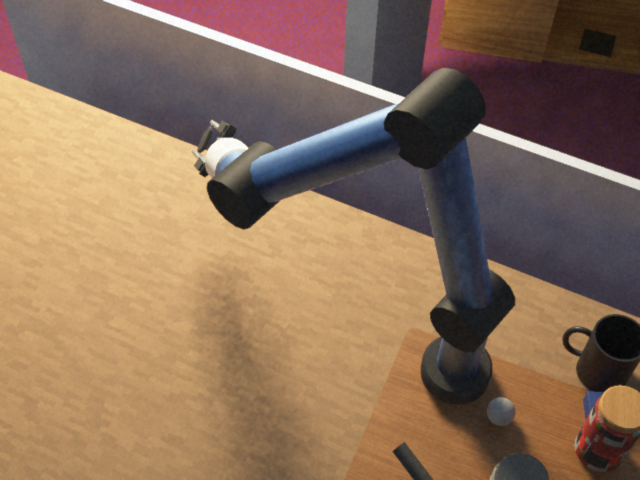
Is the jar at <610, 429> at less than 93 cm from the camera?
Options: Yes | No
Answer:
No
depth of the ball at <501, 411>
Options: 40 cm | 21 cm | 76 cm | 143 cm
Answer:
143 cm
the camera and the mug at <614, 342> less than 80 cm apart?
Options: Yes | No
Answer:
No
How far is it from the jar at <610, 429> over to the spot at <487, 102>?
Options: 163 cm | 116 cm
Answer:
163 cm
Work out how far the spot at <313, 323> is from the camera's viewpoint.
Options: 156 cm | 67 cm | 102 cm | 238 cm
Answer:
156 cm
